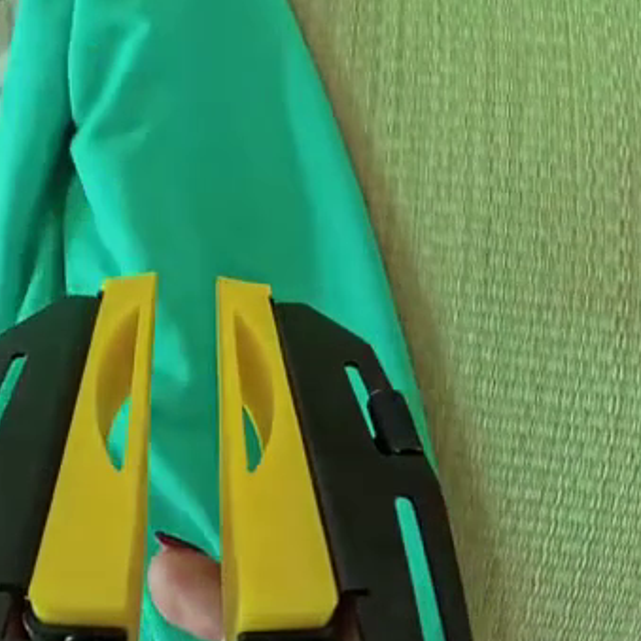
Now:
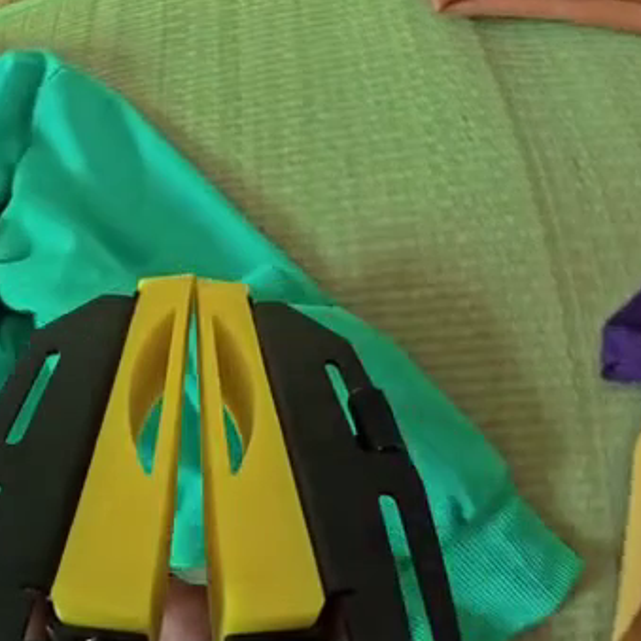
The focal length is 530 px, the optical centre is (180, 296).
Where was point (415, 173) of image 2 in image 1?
out of view
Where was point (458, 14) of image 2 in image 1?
out of view
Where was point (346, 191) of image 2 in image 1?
out of view
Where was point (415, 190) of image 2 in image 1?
out of view
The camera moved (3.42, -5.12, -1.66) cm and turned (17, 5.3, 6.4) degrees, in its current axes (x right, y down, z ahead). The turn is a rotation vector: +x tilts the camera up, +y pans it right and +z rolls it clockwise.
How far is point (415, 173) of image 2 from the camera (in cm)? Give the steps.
Match in image 1: out of view, so can't triangulate
Depth by eye ~ 28.8 cm
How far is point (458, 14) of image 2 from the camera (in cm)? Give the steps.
Match in image 1: out of view, so can't triangulate
Depth by eye ~ 31.0 cm
